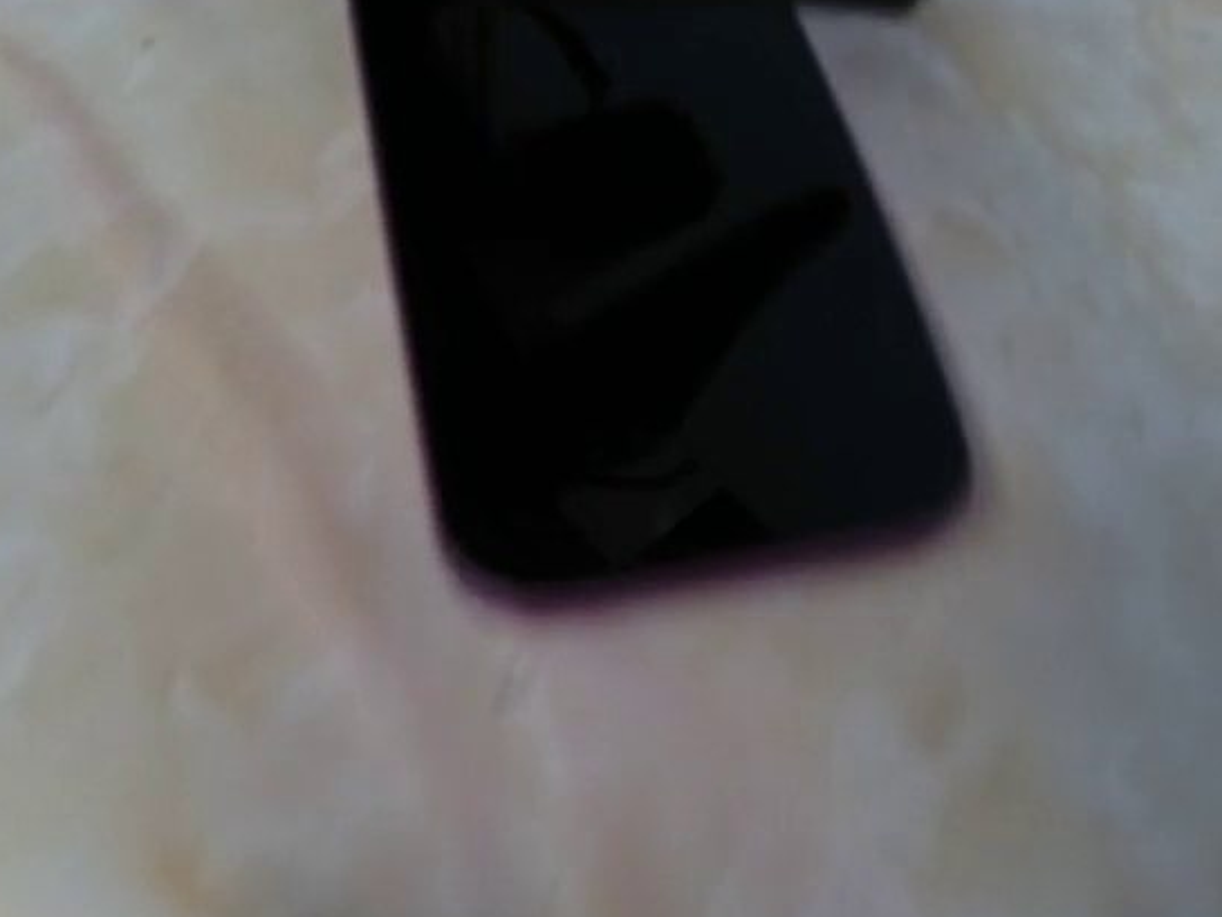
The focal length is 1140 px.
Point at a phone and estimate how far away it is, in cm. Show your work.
Location: (676, 364)
Opposite edges: (399, 290), (880, 214)
Size in the image = sqrt((880 - 399)**2 + (290 - 214)**2) = 487 px
Real size ~ 7.4 cm
Distance from the camera = focal length * real size / size in the image = 1140 * 7.4 / 487 = 17.3 cm
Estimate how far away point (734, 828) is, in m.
0.137
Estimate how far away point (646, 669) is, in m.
0.144
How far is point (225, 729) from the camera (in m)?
0.142
